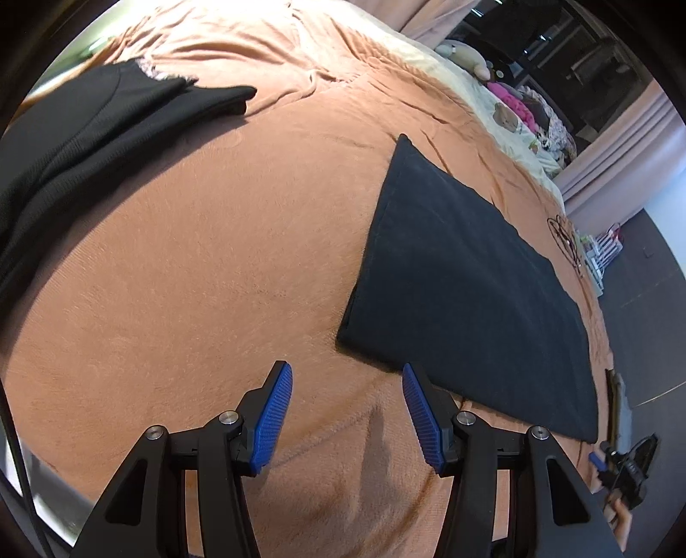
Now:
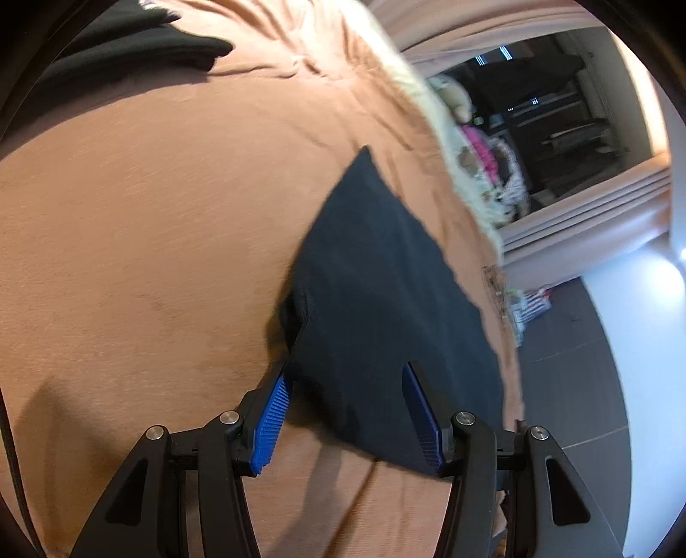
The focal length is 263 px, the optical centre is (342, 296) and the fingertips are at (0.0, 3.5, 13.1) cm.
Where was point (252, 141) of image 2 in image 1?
[302, 162]
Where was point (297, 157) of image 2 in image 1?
[346, 163]
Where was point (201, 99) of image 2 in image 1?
[249, 139]
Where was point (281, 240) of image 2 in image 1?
[353, 233]
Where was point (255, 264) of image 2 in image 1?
[337, 256]
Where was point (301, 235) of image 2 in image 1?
[367, 225]
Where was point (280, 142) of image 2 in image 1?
[328, 154]
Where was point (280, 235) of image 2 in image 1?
[351, 230]
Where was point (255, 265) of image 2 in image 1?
[336, 256]
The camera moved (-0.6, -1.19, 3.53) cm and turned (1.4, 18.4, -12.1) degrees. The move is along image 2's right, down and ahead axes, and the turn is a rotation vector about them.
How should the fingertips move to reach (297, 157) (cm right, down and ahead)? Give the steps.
Match in image 1: (346, 163)
Lens distortion: too large to triangulate
Depth ≈ 20.8 cm
Right of the camera ≈ -4.0 cm
Down from the camera ≈ -12.4 cm
From the fingertips = (right, down, depth) − fingertips = (-4.0, -12.4, 20.8) − (0.0, 3.5, 13.1) = (-4.0, -15.9, 7.7) cm
Between the fingers? no
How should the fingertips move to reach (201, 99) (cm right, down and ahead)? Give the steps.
Match in image 1: (249, 139)
Lens distortion: too large to triangulate
Depth ≈ 13.6 cm
Right of the camera ≈ -10.7 cm
Down from the camera ≈ -15.0 cm
From the fingertips = (right, down, depth) − fingertips = (-10.7, -15.0, 13.6) − (0.0, 3.5, 13.1) = (-10.7, -18.5, 0.5) cm
Between the fingers? no
